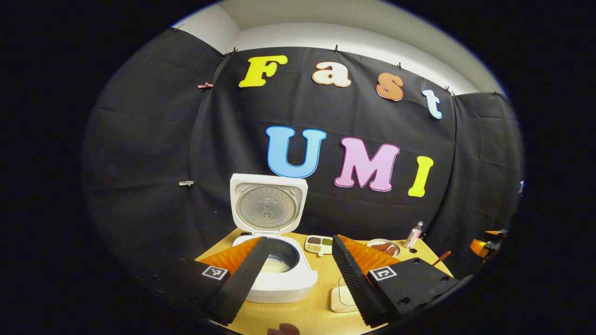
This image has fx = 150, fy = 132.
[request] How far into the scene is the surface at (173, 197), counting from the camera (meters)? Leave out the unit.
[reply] 0.637
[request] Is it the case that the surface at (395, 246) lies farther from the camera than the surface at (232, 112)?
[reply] No.
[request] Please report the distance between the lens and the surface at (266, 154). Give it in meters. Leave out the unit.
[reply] 0.790
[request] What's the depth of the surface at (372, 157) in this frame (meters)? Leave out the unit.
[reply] 0.730
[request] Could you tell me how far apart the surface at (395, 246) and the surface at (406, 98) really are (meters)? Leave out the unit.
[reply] 0.999
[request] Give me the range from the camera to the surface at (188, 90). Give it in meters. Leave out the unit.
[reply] 0.601
